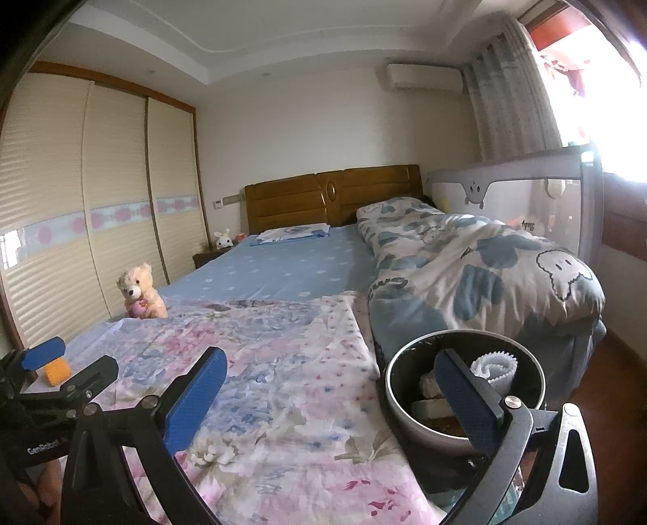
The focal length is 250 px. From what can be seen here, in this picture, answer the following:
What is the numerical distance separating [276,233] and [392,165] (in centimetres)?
130.7

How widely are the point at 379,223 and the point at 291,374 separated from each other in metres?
1.498

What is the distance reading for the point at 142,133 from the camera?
146.8cm

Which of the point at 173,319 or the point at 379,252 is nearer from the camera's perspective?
the point at 173,319

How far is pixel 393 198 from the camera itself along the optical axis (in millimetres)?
2188

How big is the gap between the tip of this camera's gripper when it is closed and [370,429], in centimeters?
15.1

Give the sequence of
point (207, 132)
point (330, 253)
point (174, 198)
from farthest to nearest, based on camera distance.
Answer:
point (207, 132)
point (174, 198)
point (330, 253)

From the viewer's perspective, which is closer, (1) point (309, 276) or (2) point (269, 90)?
(1) point (309, 276)

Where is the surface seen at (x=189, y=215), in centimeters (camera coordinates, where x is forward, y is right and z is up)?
(230.2, -149.7, 66.3)

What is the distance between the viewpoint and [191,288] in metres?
1.093

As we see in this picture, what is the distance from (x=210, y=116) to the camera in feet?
7.257

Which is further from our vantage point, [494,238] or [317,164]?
[317,164]

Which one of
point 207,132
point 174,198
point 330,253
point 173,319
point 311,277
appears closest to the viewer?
point 173,319

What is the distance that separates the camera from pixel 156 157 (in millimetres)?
1708

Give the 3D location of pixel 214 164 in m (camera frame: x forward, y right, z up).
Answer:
(2.388, -1.299, 1.274)

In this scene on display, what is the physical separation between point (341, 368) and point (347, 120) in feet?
8.215

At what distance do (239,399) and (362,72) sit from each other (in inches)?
114.53

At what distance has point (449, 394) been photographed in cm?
8.8

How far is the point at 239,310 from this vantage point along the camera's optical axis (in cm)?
57.3

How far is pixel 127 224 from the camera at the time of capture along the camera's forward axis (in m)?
1.458

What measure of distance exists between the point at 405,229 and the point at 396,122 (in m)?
1.540

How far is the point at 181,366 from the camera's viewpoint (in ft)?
1.176

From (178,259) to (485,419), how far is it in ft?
8.450

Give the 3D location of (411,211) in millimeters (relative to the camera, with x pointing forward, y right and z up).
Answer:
(1774, 624, 495)

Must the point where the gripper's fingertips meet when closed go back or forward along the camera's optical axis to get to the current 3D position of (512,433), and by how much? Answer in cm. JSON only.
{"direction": "back", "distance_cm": 8.2}

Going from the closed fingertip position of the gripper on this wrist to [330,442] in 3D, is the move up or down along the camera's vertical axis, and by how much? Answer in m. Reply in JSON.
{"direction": "down", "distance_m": 0.127}

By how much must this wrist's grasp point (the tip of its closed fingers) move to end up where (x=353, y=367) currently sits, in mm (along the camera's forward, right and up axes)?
(192, 31, -85)
